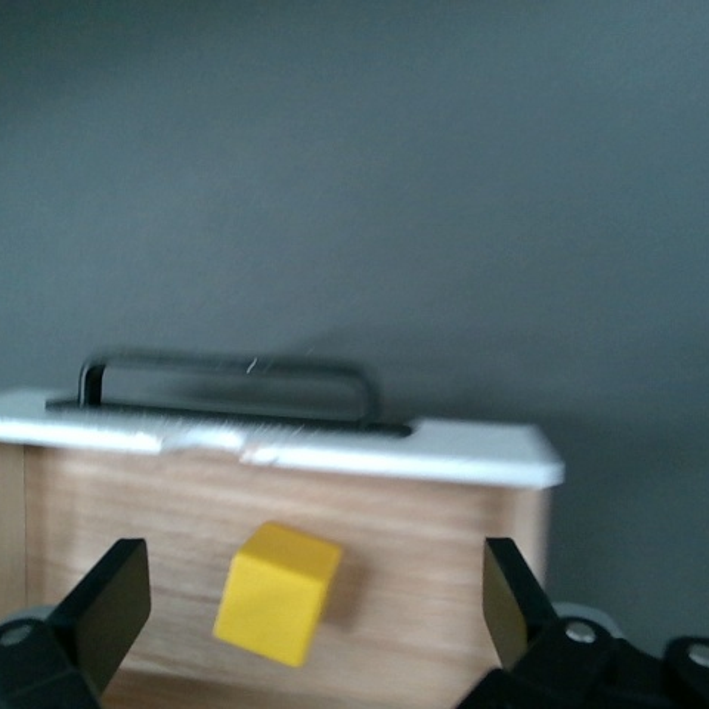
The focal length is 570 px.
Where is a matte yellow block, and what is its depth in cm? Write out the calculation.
Pixel: (284, 567)
Opposite edges: (255, 652), (296, 528)
Size in pixels = √((296 − 255)² + (652 − 528)²) = 131 px
Physical size ≈ 6.9 cm
Distance = focal length × physical size / size in pixels = 570 × 6.9 / 131 = 30.0 cm
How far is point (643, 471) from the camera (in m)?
0.412
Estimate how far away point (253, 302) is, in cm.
43.3
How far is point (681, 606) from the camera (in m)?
0.421
